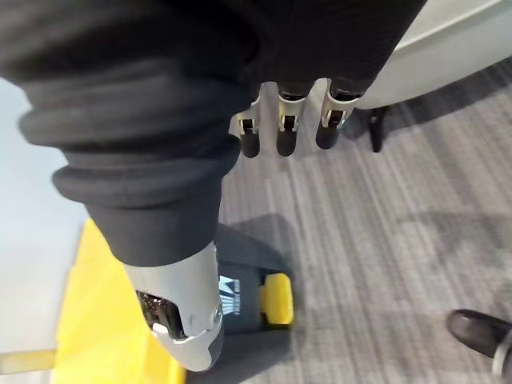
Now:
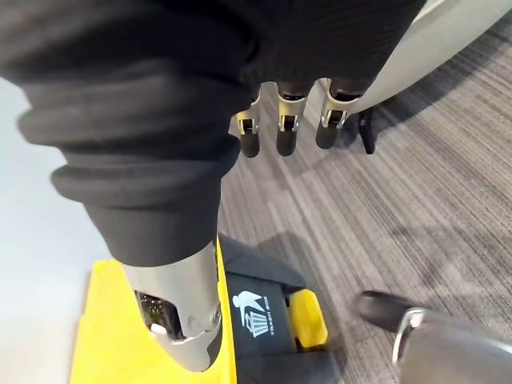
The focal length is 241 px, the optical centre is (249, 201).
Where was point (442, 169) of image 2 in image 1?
[442, 185]
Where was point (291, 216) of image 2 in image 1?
[285, 200]
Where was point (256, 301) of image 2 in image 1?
[226, 284]
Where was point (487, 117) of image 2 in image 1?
[507, 139]
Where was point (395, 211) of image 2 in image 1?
[384, 218]
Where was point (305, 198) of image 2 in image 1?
[302, 184]
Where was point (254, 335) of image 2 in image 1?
hidden
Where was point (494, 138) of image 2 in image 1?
[506, 164]
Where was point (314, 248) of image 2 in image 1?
[298, 236]
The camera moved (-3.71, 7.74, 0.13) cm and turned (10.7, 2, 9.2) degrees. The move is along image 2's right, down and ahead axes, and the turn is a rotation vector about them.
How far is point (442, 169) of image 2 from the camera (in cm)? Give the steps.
Same point in image 1: (442, 185)
Lens distortion: small
Corrected for the turn = (442, 185) rotated by (-10.7, -2, -9.2) degrees = (426, 201)
Disparity in y = 201 - 169 = 32 px
Pixels from centre = 201 - 201 = 0 px
Depth = (focal length * move down - pixels from centre * move ahead) / disparity = (241 * 7.74 - 0 * 0.13) / 32 = (1865.34 - 0) / 32 = 1865.34 / 32 = 58.3 cm
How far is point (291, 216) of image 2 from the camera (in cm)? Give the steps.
Same point in image 1: (285, 200)
Lens distortion: small
Corrected for the turn = (285, 200) rotated by (-10.7, -2, -9.2) degrees = (280, 240)
Disparity in y = 240 - 216 = 24 px
Pixels from centre = 240 - 201 = 39 px
Depth = (focal length * move down - pixels from centre * move ahead) / disparity = (241 * 7.74 - 39 * 0.13) / 24 = (1865.34 - 5.07) / 24 = 1860.27 / 24 = 77.5 cm
